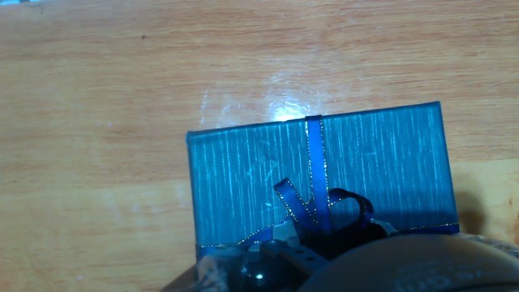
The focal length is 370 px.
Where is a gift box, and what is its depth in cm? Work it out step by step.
Location: (371, 152)
Edges: (192, 192), (448, 166)
Size in the image = sqrt((448 - 192)**2 + (192 - 166)**2) = 257 px
Real size ~ 14.7 cm
Distance = focal length * real size / size in the image = 370 * 14.7 / 257 = 21.2 cm
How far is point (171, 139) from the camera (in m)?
0.300
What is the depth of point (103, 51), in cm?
31.0
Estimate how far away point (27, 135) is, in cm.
31.0
